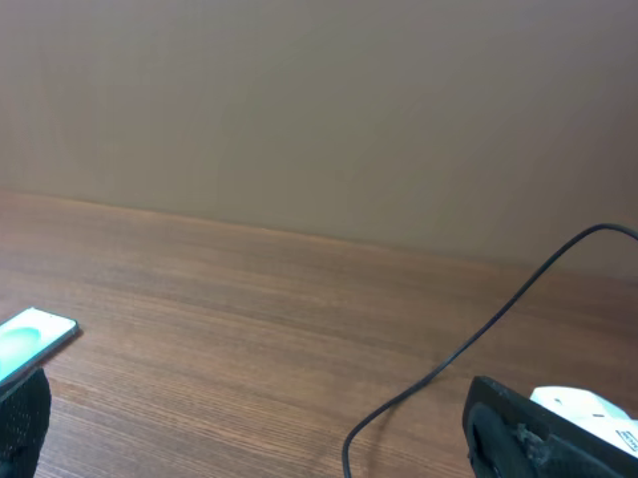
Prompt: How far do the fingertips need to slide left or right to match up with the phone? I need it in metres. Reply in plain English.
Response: The side-to-side move that centers the gripper on the phone is 0.222 meters to the left.

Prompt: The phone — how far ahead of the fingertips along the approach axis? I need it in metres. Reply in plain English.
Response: The approach-axis offset between the TCP and the phone is 0.218 meters.

